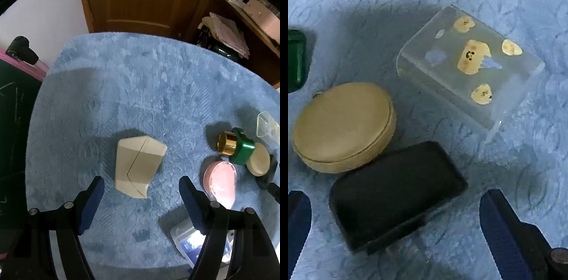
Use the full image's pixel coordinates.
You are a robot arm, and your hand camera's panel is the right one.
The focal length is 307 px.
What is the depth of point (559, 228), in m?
0.13
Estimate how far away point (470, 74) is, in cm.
13.6
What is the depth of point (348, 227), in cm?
12.7
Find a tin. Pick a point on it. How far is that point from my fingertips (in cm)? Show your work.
Where the fingertips would meet: at (398, 199), depth ≈ 12.9 cm
Tin: at (344, 127), depth ≈ 14.7 cm
Ahead = object depth - fingertip depth = 14.7 - 12.9 = 1.8 cm
Right of the fingertips ≈ -2.6 cm
Down from the fingertips ≈ -3.0 cm
Distance = √(ahead² + right² + down²) = √(1.8² + (-2.6)² + (-3.0)²) = 4.4 cm
